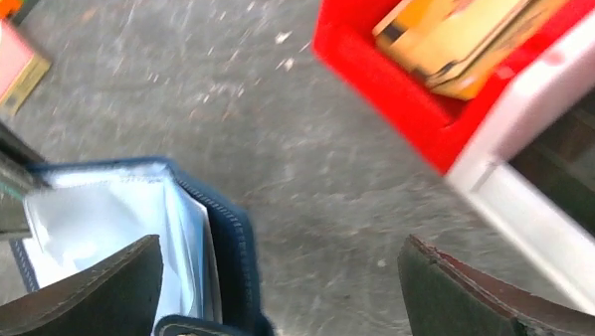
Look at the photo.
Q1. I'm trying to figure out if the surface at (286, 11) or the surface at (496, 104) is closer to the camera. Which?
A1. The surface at (496, 104), by the look of it.

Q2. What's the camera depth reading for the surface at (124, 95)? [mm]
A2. I'd say 379 millimeters.

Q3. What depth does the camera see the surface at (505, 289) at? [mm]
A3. Roughly 95 millimeters.

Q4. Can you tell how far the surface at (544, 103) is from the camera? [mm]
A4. Depth: 192 millimeters.

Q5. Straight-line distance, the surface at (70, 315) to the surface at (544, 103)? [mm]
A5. Roughly 197 millimeters.

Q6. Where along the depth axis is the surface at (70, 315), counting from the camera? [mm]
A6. 82 millimeters from the camera.

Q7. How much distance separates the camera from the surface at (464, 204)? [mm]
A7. The surface at (464, 204) sits about 247 millimeters away.

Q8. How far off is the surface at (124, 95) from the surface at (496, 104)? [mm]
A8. About 307 millimeters.

